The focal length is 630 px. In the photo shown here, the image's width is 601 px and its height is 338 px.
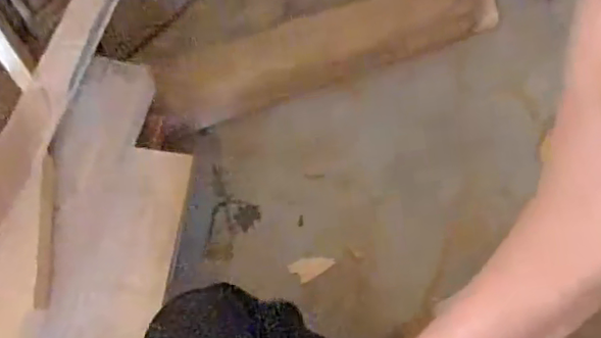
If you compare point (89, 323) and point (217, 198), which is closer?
point (89, 323)

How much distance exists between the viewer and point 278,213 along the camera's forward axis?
81.2cm

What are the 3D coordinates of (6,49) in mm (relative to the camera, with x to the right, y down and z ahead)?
(-376, -151, 816)

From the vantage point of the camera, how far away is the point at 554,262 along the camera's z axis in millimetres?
200

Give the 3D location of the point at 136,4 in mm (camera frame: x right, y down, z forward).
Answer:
(-225, -223, 877)

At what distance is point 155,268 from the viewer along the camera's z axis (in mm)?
698

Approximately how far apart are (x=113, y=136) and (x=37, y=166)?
3.52 inches

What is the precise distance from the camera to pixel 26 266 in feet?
2.03

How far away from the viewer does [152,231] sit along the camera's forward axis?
702 mm

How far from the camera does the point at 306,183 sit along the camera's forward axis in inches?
32.59

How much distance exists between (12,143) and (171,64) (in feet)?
0.89

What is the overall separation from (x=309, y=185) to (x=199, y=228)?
15.6 cm

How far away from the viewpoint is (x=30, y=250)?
24.55 inches

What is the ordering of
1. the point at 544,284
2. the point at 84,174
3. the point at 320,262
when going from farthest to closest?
the point at 320,262 → the point at 84,174 → the point at 544,284

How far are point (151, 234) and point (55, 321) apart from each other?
0.445 ft

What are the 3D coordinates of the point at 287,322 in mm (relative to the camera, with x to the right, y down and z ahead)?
(-14, 160, 646)

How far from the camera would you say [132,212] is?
695 mm

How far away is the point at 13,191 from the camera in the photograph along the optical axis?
0.63 m

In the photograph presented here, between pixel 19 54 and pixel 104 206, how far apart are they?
0.956 feet

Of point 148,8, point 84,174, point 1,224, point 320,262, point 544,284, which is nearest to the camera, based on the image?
point 544,284

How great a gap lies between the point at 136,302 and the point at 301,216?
239 millimetres

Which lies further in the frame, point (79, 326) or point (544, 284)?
point (79, 326)

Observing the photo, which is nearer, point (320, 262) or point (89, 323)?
point (89, 323)
